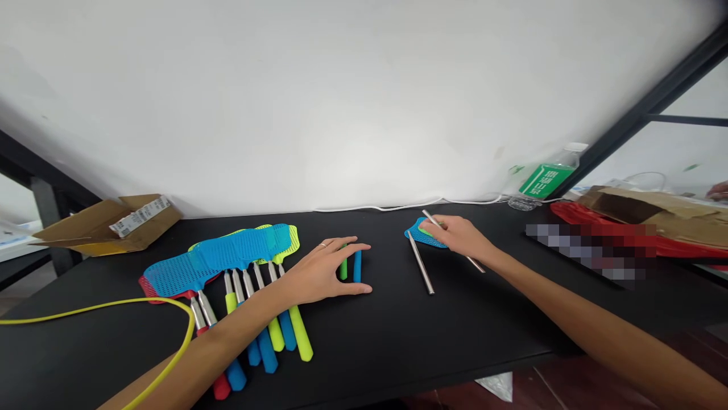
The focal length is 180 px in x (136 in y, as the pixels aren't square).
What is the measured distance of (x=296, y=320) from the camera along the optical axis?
23.8 cm

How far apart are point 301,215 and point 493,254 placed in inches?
16.99

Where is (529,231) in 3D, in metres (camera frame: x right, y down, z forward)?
(0.372, 0.079, 0.416)

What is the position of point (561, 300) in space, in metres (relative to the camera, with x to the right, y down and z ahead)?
(0.243, 0.157, 0.227)

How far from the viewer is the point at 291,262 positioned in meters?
0.335

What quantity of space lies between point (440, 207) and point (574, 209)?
0.317 m

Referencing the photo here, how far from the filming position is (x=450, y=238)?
0.298 meters

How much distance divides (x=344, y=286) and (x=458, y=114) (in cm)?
53.5

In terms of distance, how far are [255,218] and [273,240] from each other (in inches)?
6.23

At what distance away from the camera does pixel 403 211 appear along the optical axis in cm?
50.3

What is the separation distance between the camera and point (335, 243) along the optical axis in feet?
1.044

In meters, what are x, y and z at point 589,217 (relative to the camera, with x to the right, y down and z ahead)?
(0.528, 0.038, 0.432)

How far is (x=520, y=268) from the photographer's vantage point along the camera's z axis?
25.7cm

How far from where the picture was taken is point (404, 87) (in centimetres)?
42.0

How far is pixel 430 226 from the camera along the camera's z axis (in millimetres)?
336

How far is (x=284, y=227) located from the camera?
40.5cm
